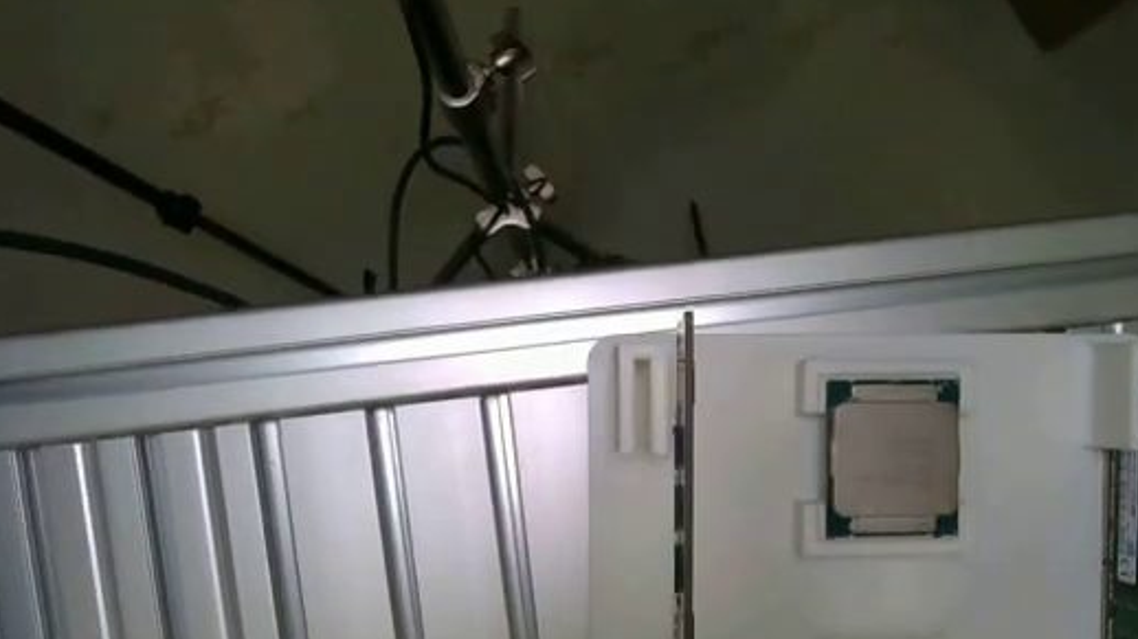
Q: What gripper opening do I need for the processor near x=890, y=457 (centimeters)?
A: About 4.4cm.
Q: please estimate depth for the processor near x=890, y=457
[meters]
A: It's about 0.284m away.
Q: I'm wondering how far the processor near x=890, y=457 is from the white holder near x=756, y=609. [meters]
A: Estimated: 0.068m.
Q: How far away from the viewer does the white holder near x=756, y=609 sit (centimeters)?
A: The depth is 29.5cm.
